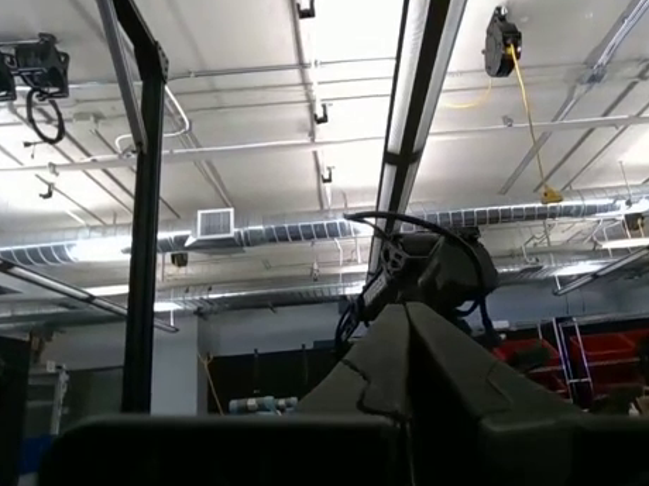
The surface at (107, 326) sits 5.27 m from the camera.
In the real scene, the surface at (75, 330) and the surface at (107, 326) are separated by 0.35 m, point to point.
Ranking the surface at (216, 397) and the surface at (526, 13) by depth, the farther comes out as the surface at (216, 397).
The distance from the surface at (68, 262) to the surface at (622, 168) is 4.91 m.
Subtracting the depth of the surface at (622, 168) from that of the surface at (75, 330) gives 1.44 m.
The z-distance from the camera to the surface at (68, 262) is 4.07 m.
